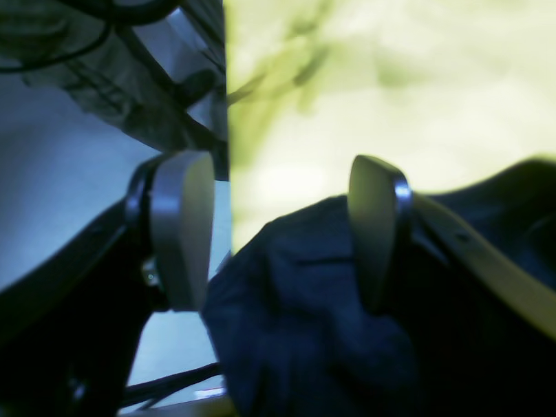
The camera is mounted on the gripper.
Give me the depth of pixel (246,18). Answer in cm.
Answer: Somewhere near 28.2 cm.
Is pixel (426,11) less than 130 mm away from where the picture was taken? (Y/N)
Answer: N
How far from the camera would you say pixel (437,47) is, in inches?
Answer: Maybe 8.7 in.
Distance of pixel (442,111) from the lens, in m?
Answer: Maybe 0.209 m.
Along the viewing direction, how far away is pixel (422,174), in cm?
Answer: 20.2 cm from the camera.
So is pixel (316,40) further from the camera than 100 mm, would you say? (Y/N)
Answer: Y
